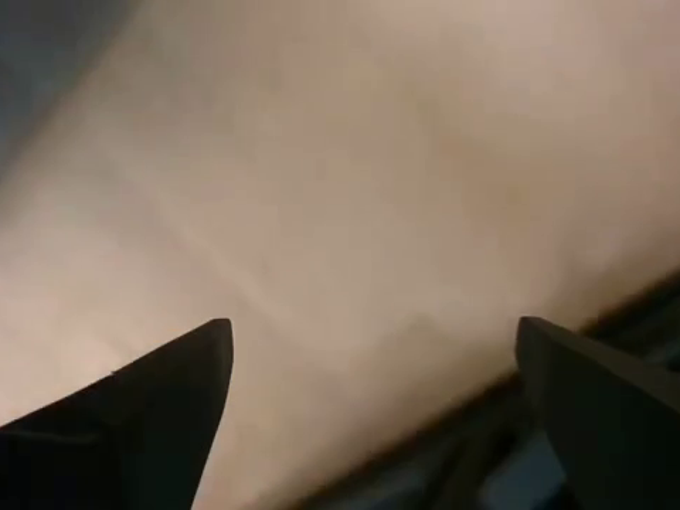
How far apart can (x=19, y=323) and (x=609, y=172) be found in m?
0.25

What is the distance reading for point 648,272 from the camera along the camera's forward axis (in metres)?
0.14

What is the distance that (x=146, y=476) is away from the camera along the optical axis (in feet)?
0.22

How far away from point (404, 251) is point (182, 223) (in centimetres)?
8.4

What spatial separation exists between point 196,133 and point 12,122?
0.08 meters

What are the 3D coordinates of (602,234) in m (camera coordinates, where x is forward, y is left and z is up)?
(0.144, -0.082, 0.006)

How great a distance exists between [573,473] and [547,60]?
4.13 inches

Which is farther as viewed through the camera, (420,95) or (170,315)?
(170,315)

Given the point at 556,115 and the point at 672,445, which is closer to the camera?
the point at 672,445

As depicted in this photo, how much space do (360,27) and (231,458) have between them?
0.20m

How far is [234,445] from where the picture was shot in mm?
216

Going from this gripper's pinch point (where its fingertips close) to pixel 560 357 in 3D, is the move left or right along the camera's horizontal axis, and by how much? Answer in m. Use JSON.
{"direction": "right", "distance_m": 0.034}

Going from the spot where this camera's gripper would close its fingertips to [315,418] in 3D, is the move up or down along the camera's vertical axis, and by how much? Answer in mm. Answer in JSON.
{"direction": "down", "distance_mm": 53}

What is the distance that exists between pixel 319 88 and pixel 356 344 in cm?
9.5

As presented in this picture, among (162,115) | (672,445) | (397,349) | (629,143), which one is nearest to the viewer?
(672,445)

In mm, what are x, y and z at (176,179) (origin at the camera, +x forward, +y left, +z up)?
(164, 60, 28)

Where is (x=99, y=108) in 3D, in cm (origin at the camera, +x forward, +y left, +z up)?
(15.8, 8.5, 5.2)

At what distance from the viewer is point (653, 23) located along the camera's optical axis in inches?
4.71

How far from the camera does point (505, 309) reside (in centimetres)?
16.0

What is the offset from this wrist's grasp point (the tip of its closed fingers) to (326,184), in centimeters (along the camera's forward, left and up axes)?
(4.5, 1.2, 4.3)

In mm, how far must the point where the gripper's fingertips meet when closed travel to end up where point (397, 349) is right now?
70

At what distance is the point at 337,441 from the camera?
0.20m

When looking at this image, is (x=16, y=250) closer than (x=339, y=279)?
No

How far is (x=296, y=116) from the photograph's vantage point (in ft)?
0.48

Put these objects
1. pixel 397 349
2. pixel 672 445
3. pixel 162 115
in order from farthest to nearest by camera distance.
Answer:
1. pixel 397 349
2. pixel 162 115
3. pixel 672 445

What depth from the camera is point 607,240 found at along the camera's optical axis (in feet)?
0.47

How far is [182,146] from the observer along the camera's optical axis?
158mm
